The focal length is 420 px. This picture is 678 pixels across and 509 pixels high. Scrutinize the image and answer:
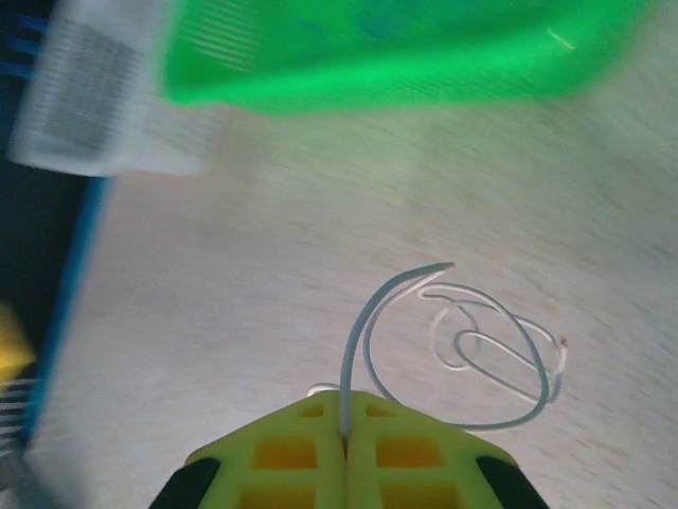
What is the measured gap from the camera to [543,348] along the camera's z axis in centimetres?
21.3

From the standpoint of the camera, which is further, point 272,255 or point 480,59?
point 272,255

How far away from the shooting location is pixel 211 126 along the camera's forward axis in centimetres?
44.3

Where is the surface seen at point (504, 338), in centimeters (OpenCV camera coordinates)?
(9.0, 4.4, 22.5)

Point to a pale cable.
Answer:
(355, 339)

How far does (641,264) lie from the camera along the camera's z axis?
195mm

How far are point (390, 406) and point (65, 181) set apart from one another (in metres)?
0.732

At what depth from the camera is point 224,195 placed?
1.374 feet

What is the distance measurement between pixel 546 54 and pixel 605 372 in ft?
0.476

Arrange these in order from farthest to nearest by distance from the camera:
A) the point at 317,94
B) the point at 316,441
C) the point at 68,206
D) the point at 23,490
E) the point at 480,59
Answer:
the point at 68,206, the point at 23,490, the point at 317,94, the point at 480,59, the point at 316,441

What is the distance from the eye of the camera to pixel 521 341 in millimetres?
220

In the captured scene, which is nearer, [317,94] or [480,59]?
[480,59]

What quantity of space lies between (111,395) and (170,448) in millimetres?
137

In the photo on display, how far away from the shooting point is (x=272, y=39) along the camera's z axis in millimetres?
409

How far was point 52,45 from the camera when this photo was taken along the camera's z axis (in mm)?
567

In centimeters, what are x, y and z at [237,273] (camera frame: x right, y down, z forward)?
(-9.4, 1.3, 37.9)

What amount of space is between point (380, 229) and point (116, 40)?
56.7 cm

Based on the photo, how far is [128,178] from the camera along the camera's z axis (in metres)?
0.570
